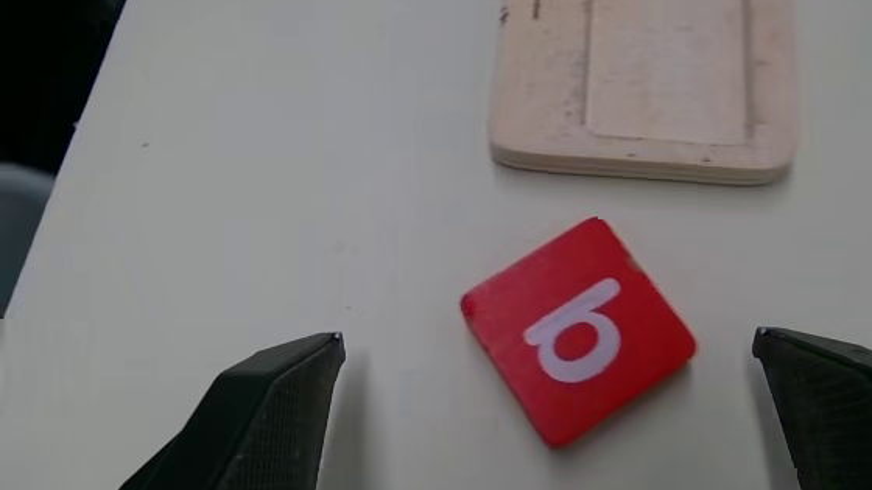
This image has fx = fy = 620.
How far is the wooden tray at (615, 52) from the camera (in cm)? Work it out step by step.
Actual size ≈ 6.0 cm
Opposite edges: (500, 52), (793, 52)
Size in the image = 793 − 500 = 293 px
Depth = focal length × actual size ÷ size in the image = 620 × 6.0 ÷ 293 = 12.7 cm
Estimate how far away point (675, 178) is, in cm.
12.1
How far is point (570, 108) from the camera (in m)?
0.124
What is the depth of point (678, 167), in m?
0.119
